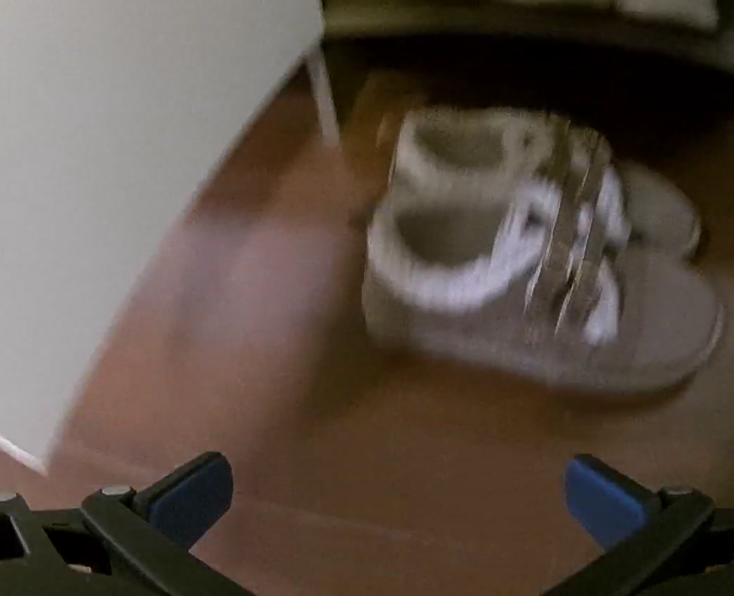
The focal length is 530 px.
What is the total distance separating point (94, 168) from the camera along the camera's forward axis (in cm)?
21.1

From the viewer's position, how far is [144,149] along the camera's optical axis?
0.801 feet

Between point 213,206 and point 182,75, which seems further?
point 213,206

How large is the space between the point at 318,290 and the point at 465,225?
12.7cm

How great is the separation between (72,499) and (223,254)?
0.738ft

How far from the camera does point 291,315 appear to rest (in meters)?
0.373

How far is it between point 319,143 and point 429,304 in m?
0.276

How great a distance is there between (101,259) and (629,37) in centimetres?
38.8

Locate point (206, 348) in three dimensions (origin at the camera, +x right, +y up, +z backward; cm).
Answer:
(-11.5, -3.5, -36.6)

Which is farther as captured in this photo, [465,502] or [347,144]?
[347,144]

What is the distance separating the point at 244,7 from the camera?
0.302 m

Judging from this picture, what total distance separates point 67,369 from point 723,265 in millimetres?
445

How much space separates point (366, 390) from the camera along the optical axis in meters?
0.328

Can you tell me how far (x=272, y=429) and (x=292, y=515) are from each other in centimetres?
5.8

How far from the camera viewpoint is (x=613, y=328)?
10.54 inches

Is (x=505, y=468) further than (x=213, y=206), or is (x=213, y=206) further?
(x=213, y=206)

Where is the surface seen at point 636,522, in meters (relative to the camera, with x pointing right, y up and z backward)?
(0.052, -0.043, -0.087)

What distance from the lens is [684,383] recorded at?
299 millimetres

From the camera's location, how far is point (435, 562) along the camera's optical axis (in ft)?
0.843

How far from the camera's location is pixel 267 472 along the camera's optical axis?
0.302 metres

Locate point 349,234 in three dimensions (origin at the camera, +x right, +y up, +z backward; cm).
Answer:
(-1.4, 5.0, -41.4)
